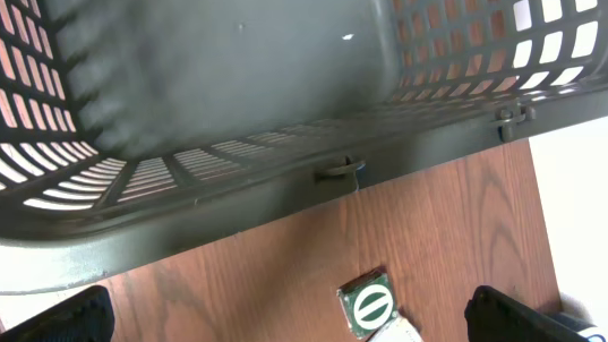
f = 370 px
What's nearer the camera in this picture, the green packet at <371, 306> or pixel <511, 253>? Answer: The green packet at <371, 306>, by the look of it.
